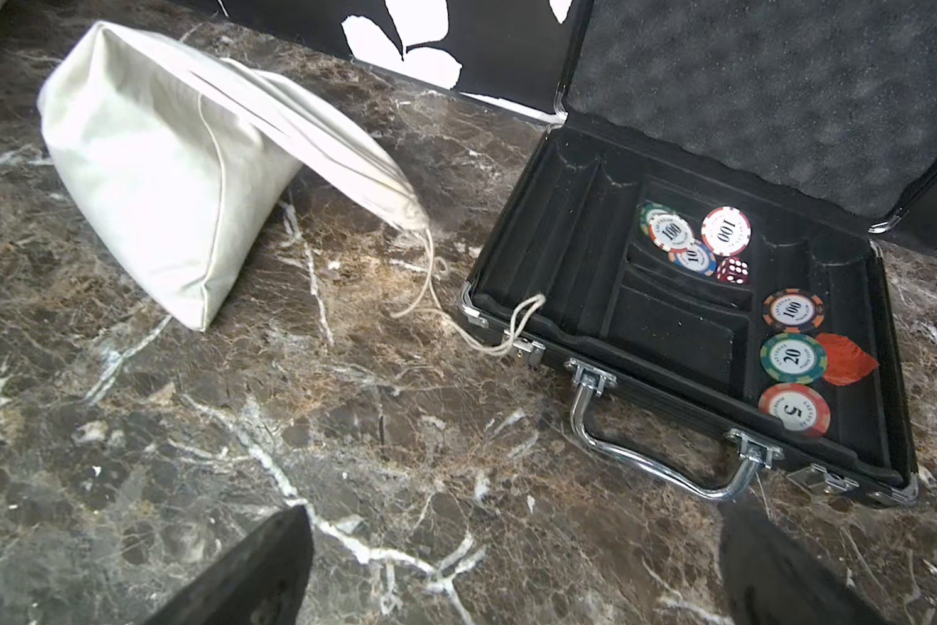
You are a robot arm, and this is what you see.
how much do we translate the arm in the plane normal to the approach direction to target the open black chip case at pixel x=827, y=42
(Unit: millimetres)
right by 222 mm; up by 99 mm

Checking: how far is the open black chip case at pixel x=827, y=42 from my camera right now in millimetres?
299 mm

